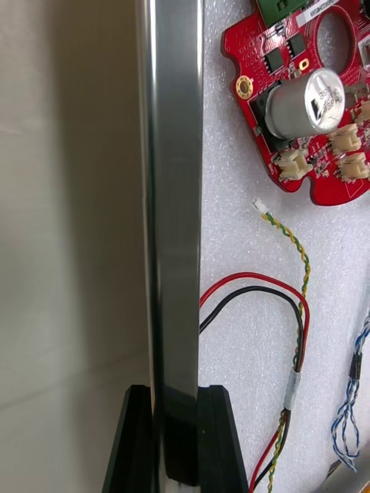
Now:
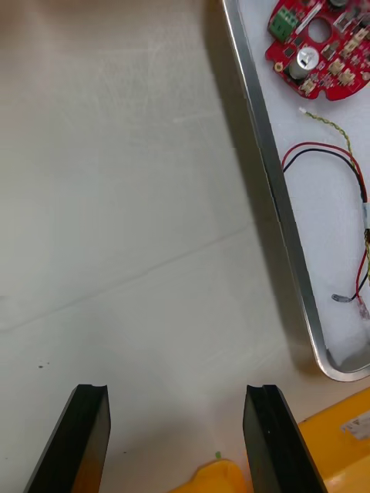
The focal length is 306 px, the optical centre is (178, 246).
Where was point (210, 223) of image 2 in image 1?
[75, 352]
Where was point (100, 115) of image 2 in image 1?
out of view
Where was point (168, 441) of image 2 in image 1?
out of view
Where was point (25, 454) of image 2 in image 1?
out of view
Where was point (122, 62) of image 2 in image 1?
out of view
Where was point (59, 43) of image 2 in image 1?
out of view
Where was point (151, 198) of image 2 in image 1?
out of view
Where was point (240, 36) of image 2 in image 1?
out of view
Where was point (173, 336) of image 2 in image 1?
out of view
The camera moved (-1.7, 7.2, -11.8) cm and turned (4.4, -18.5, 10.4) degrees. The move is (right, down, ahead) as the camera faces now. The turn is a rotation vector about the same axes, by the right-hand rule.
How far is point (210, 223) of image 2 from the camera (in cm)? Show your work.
Same point in image 1: (75, 352)
Lens distortion: small
With the camera's turn undone = (75, 352) rotated by (-4.4, 18.5, -10.4) degrees = (198, 382)
Disparity in y = 382 − 223 = 159 px
Pixels from centre = 382 − 246 = 136 px
Depth = (focal length × move down − pixels from centre × move ahead) / disparity = (306 × 7.2 − 136 × (-11.8)) / 159 = (2203.2 − (-1604.8)) / 159 = 3808 / 159 = 23.9 cm
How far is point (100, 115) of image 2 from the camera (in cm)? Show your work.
Same point in image 1: out of view, so can't triangulate
Depth ≈ 20.9 cm
